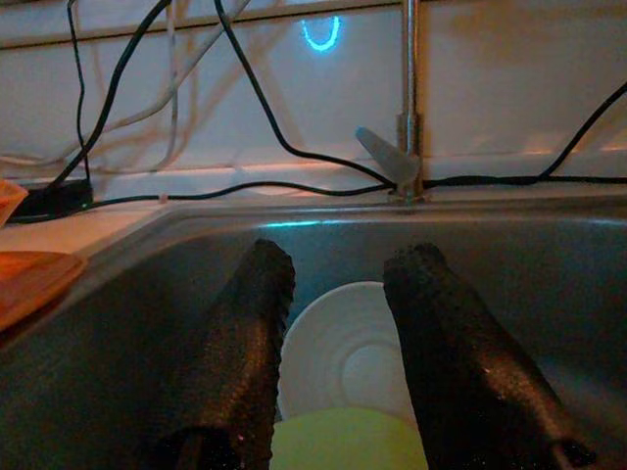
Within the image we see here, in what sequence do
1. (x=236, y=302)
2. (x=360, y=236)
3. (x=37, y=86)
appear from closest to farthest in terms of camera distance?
(x=236, y=302) → (x=360, y=236) → (x=37, y=86)

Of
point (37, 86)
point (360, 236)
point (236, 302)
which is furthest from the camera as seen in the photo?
point (37, 86)

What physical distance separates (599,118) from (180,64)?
45.3 centimetres

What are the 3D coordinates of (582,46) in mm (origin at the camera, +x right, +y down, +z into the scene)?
(266, -181, 387)

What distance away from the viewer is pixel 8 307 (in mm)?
213

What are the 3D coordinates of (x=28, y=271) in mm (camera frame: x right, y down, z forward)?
(-191, 28, 263)

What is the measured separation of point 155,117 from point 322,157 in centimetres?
21.2

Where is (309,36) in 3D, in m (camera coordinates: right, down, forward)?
(-0.004, -0.209, 0.425)

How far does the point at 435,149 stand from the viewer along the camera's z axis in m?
0.45

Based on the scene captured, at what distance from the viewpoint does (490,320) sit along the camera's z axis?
0.223 feet

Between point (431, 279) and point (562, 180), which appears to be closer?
point (431, 279)

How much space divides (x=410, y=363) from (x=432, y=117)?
1.332ft

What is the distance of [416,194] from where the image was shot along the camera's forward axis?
41.2cm

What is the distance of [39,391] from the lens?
22.4cm

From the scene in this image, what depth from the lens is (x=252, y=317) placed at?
0.229ft

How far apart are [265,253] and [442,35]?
0.40 m

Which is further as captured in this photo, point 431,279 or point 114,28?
point 114,28

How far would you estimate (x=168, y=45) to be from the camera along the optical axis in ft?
1.42

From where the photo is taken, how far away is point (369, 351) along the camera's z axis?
1.208 ft

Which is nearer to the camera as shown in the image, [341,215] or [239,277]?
[239,277]

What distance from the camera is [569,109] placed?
1.341 feet

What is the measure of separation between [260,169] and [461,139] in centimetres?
23.7

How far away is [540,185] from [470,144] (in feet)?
0.28
